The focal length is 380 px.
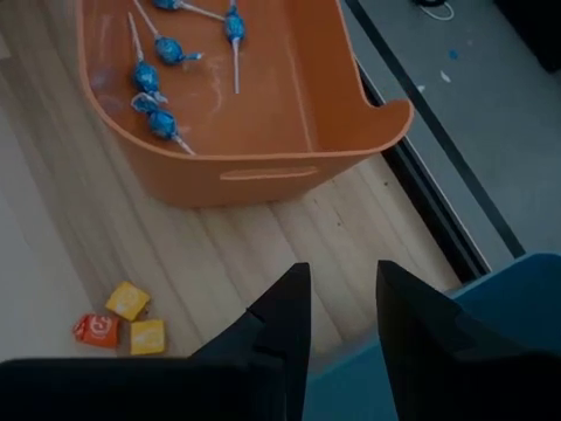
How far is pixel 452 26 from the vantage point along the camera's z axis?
5.873 feet

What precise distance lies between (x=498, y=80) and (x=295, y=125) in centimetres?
182.9

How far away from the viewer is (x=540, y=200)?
1577 mm

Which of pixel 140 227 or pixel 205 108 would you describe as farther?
pixel 205 108

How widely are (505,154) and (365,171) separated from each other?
1554 mm

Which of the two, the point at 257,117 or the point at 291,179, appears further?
the point at 257,117

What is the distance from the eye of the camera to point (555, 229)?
1550mm

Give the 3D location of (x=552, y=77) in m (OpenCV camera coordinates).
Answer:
(1.401, -0.685, 1.890)

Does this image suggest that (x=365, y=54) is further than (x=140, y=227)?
Yes

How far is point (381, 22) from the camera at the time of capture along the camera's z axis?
5.430 ft

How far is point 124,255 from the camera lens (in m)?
0.270

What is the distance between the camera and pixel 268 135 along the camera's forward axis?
33.4cm

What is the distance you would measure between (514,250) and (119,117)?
1.567 meters

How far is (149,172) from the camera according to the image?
21.7cm

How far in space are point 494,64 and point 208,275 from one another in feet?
6.571

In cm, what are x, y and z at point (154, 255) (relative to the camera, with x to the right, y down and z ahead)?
(-8.9, 3.2, 27.5)

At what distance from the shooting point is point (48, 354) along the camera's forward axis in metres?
0.238

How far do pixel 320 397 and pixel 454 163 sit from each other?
143.7 cm

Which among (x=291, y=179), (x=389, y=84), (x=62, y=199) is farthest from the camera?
(x=389, y=84)

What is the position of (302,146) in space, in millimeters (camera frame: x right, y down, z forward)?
(20, -57, 340)

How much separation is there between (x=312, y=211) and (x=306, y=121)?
8.5 centimetres

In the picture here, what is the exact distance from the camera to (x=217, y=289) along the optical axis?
0.919 feet

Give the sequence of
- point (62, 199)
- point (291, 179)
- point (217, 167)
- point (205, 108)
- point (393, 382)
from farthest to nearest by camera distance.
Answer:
1. point (205, 108)
2. point (62, 199)
3. point (291, 179)
4. point (217, 167)
5. point (393, 382)
